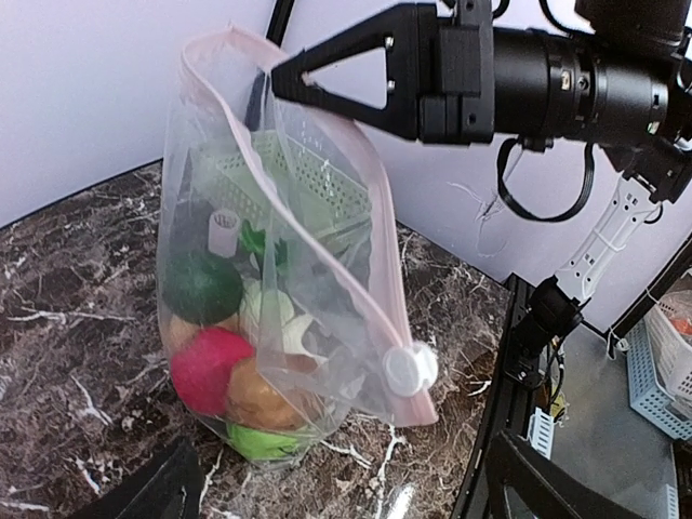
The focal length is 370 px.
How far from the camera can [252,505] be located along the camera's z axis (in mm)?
285

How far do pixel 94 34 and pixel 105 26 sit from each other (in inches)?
0.85

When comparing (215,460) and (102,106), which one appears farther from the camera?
(102,106)

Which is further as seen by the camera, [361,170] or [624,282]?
[624,282]

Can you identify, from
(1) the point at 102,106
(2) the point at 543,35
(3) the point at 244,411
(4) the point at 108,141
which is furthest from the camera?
(4) the point at 108,141

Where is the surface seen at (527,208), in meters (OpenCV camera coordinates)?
(0.386, -0.108, 0.679)

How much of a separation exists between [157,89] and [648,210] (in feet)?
2.603

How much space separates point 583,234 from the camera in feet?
2.109

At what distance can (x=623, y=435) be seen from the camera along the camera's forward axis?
18.67 inches

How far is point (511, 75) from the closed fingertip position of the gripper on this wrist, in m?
0.158

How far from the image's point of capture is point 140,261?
0.459 metres

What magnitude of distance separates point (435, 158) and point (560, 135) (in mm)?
607

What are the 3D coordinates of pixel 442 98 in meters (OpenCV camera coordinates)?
(0.041, -0.062, 0.130)

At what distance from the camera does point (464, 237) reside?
779 millimetres

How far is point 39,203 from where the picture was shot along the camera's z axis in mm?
471

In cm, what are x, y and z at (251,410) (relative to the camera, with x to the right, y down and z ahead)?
(-6.2, 10.8, 25.0)

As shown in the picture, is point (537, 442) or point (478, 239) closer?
point (537, 442)

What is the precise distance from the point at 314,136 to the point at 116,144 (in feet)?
1.847

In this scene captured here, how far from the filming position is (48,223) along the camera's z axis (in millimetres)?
441

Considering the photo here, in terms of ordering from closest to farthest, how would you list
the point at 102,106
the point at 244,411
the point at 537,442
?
the point at 244,411
the point at 537,442
the point at 102,106

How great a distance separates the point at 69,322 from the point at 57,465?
0.171 metres

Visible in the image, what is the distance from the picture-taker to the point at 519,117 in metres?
0.145

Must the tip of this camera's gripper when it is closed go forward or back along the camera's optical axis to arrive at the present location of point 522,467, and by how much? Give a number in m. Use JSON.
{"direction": "back", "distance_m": 0.022}

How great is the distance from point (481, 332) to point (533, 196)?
0.306 meters

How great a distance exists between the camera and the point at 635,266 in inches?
23.80

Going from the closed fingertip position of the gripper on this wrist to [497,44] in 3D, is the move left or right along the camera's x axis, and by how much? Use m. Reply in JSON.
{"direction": "right", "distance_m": 0.068}

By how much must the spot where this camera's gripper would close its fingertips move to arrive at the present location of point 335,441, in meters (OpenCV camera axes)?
(-0.003, 0.138, 0.271)
